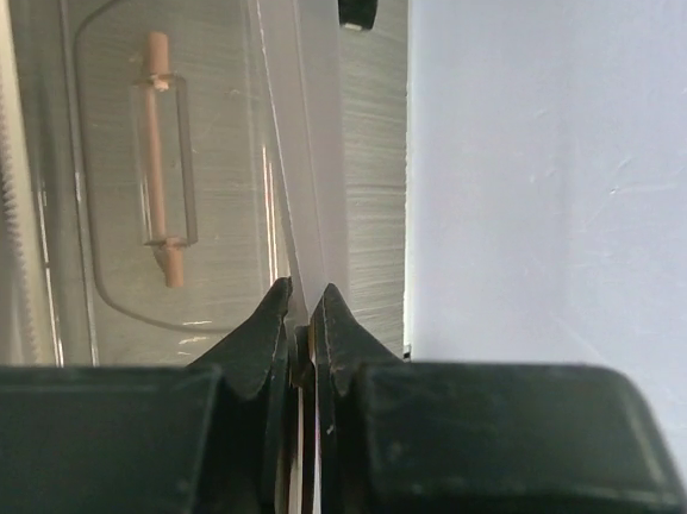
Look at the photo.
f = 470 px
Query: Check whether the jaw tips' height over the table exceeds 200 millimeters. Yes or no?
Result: Yes.
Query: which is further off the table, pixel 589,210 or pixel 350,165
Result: It's pixel 589,210.
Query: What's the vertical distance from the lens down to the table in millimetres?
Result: It's 392 millimeters up.
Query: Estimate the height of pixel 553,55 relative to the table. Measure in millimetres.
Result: It's 156 millimeters up.
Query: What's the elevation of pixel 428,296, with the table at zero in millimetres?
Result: It's 0 millimeters up.
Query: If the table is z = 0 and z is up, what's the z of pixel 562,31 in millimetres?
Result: Its height is 166 millimeters.
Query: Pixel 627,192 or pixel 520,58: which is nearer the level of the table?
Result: It's pixel 520,58.
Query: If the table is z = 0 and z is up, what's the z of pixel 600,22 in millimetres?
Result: Its height is 202 millimeters.
